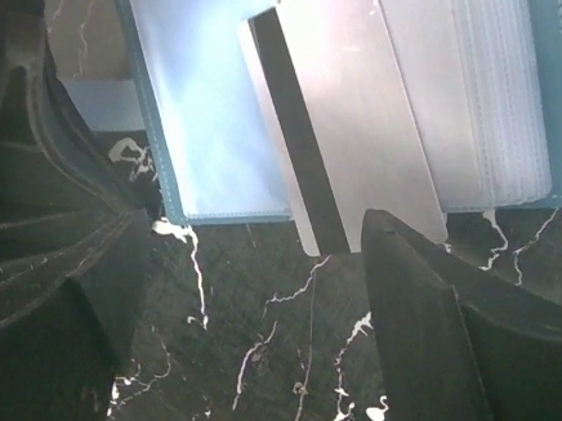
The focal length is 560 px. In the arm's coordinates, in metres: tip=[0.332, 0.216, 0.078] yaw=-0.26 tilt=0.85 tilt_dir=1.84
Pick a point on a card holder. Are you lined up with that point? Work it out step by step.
Card holder: pixel (508, 137)
Going straight down, the gripper lands at: (321, 184)
Gap right in the image ≈ 0.058 m
Gap up in the image ≈ 0.021 m
Image right, in the arm's axes = (cos(yaw), sin(yaw)) = (cos(-0.26), sin(-0.26)) = (0.966, -0.257)
Image up, in the arm's axes = (-sin(yaw), cos(yaw)) = (0.257, 0.966)
Move = gap right × image right + gap up × image up = 0.058 × (0.966, -0.257) + 0.021 × (0.257, 0.966) = (0.061, 0.005) m
Goal = tip + move = (0.332, 0.216) + (0.061, 0.005) = (0.393, 0.221) m
Length of the move = √(0.061² + 0.005²) = 0.061 m
Lined up (within 0.02 m)? 0.061 ≥ 0.02, so no
